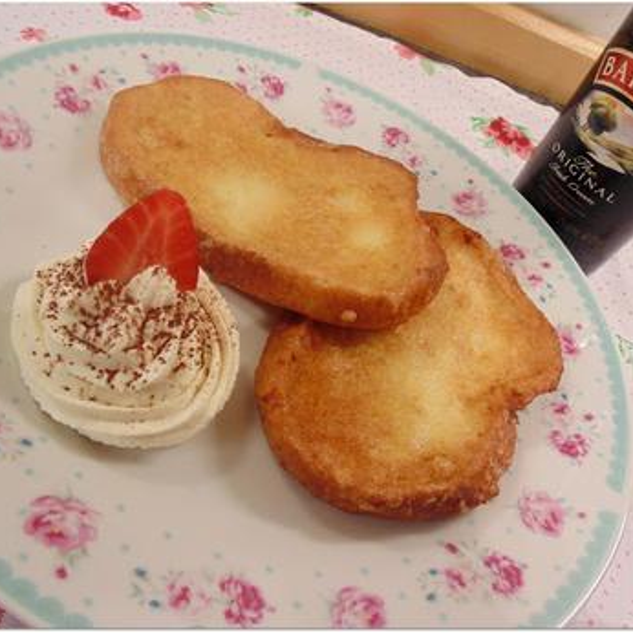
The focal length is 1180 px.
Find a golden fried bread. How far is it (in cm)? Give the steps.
Location: (277, 202)
Endpoints: (112, 103), (434, 293)
Apparent size = √((434 − 112)² + (293 − 103)²) = 374 px
Real size ≈ 12.6 cm
Distance = focal length × real size ÷ apparent size = 1180 × 12.6 ÷ 374 = 39.8 cm
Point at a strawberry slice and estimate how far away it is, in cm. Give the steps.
Location: (147, 242)
Endpoints: (85, 264), (193, 227)
Apparent size = √((193 − 85)² + (264 − 227)²) = 114 px
Real size ≈ 3.3 cm
Distance = focal length × real size ÷ apparent size = 1180 × 3.3 ÷ 114 = 34.2 cm
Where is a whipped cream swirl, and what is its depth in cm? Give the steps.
Location: (125, 352)
Endpoints: (13, 322), (233, 381)
Apparent size = √((233 − 13)² + (381 − 322)²) = 228 px
Real size ≈ 6.5 cm
Distance = focal length × real size ÷ apparent size = 1180 × 6.5 ÷ 228 = 33.6 cm
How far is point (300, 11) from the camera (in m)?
0.530
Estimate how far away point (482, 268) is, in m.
0.419
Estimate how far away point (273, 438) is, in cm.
35.0
